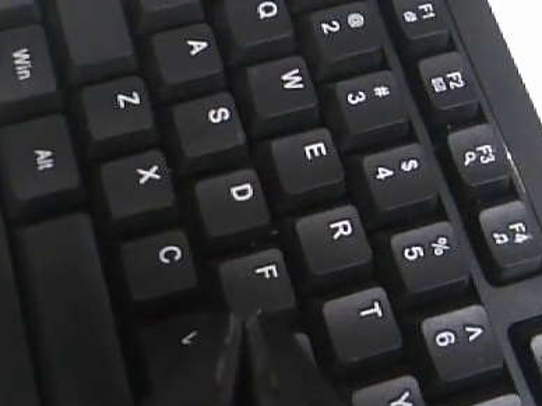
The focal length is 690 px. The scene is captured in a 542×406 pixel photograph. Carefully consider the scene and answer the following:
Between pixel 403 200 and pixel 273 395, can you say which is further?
pixel 403 200

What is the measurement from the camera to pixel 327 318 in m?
0.146

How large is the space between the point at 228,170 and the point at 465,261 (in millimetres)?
56

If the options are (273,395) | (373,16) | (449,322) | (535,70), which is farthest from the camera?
(535,70)

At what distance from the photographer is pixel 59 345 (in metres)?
0.142

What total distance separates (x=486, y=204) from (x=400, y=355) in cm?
4.0

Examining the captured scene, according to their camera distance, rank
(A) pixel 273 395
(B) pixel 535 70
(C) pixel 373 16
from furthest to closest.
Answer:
(B) pixel 535 70 → (C) pixel 373 16 → (A) pixel 273 395

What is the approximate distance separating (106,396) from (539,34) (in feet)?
0.491

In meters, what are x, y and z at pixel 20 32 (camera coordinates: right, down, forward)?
(-0.059, -0.040, 0.160)

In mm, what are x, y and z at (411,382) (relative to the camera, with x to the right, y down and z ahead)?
(29, 37, 144)

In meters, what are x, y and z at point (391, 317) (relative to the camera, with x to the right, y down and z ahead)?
(0.026, 0.024, 0.148)

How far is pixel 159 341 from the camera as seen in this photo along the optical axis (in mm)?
142

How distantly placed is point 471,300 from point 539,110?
6.6 centimetres

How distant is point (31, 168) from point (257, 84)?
5.5 cm

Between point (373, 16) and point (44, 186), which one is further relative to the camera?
point (373, 16)

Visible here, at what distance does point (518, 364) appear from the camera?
0.491 feet

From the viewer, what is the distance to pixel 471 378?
146 millimetres

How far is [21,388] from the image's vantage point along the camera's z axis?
14.1cm

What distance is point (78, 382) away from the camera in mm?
140

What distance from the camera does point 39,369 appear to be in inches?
5.60

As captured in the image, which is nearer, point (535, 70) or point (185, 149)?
point (185, 149)

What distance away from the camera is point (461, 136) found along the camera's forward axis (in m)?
0.160

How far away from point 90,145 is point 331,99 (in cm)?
5.7
